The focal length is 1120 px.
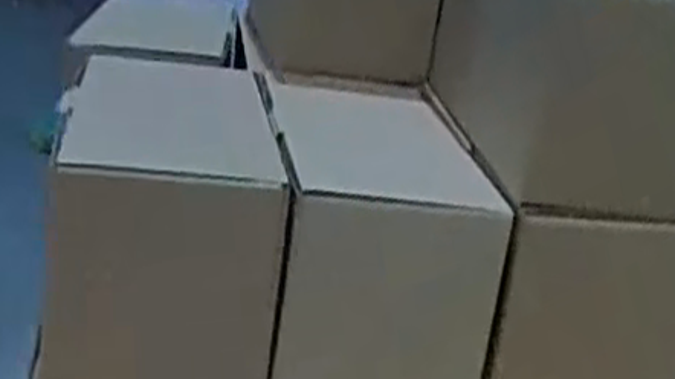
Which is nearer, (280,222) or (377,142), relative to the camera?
(280,222)

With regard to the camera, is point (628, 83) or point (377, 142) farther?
point (377, 142)

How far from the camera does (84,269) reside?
0.501 meters

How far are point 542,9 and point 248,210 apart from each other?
14.2 cm

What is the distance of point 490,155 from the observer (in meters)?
0.538

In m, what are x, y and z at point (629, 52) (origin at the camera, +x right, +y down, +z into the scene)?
(0.121, -0.057, 0.459)

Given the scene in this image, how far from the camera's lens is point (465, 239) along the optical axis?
465mm

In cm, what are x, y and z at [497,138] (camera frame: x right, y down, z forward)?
(7.6, -2.4, 53.3)

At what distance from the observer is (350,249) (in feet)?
1.520

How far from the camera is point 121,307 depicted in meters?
0.535

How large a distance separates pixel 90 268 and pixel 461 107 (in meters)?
0.211

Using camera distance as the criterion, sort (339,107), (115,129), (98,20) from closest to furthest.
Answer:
1. (339,107)
2. (98,20)
3. (115,129)

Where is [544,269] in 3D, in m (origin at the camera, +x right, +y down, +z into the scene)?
(0.086, 0.033, 0.464)

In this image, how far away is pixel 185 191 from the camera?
17.04 inches

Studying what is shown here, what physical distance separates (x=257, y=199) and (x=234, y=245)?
39mm

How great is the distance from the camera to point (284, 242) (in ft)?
1.551

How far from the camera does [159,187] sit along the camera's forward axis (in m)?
0.432

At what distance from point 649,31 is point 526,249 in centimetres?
10.2

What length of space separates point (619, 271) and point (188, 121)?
431 millimetres

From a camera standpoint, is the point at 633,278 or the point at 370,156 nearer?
the point at 633,278

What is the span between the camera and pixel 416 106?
614 mm

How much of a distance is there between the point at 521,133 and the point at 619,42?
0.233ft

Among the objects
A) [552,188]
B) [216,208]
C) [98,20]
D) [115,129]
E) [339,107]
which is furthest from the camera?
[115,129]
